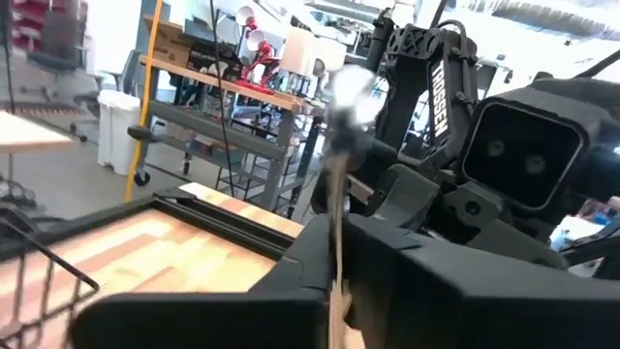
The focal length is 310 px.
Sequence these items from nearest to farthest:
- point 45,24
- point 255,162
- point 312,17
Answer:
point 255,162 → point 45,24 → point 312,17

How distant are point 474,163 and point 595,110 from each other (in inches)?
2.15

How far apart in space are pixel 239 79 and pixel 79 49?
2.820m

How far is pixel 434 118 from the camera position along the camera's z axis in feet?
1.018

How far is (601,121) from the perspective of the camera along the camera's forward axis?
0.132 m

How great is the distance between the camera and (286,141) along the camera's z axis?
2025 mm

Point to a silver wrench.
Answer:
(351,85)

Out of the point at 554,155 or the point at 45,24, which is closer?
the point at 554,155

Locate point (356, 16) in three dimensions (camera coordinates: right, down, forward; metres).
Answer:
(0.623, -2.306, 4.486)

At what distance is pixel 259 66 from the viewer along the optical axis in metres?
2.068

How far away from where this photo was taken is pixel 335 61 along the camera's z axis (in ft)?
7.413

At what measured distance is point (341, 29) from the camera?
14.999 feet

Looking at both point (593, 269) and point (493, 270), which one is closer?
point (493, 270)

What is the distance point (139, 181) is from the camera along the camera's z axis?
2537mm

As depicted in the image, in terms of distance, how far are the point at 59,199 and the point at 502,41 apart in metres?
5.218

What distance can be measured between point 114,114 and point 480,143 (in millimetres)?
2936

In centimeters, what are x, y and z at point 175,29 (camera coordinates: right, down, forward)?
(-93.8, -101.4, 213.4)

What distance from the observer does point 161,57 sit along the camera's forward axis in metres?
2.254
